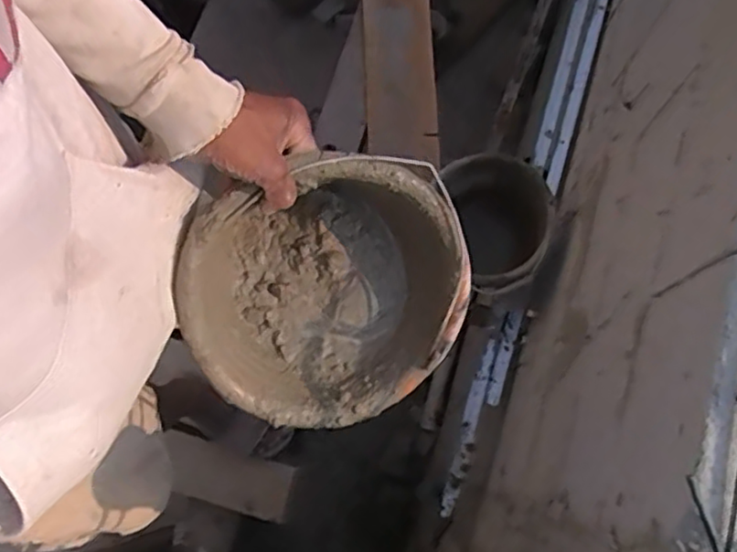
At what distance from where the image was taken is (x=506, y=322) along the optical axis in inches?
60.78

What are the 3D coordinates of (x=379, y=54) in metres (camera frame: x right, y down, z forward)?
(0.028, -0.548, 1.628)

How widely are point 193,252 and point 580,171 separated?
118.3 centimetres

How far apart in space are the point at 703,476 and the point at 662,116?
562 mm

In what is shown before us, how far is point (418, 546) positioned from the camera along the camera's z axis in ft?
8.006

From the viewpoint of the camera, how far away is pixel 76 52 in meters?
0.445

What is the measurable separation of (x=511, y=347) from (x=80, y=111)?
1227 mm

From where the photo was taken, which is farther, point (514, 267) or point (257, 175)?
point (514, 267)

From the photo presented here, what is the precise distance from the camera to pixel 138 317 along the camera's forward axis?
19.43 inches

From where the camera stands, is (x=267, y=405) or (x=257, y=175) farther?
(x=267, y=405)

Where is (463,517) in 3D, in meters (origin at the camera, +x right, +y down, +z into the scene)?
(0.235, 0.600, 1.633)

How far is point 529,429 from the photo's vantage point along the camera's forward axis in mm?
1222

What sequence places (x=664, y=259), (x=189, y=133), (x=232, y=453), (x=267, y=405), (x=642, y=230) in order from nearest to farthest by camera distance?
(x=189, y=133)
(x=267, y=405)
(x=664, y=259)
(x=642, y=230)
(x=232, y=453)

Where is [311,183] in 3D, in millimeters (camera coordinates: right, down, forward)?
(-49, -79, 562)

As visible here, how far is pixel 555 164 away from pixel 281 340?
1.182 m

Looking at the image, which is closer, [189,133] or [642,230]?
[189,133]

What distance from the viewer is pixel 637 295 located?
813 millimetres

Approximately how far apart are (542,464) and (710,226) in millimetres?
547

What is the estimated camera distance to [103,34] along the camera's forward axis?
0.439 meters

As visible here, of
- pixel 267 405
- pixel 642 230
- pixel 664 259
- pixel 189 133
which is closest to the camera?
pixel 189 133

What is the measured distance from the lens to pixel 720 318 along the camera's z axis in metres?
0.561

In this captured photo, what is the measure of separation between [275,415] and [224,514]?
949 mm

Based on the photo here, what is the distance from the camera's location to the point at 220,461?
138.4cm
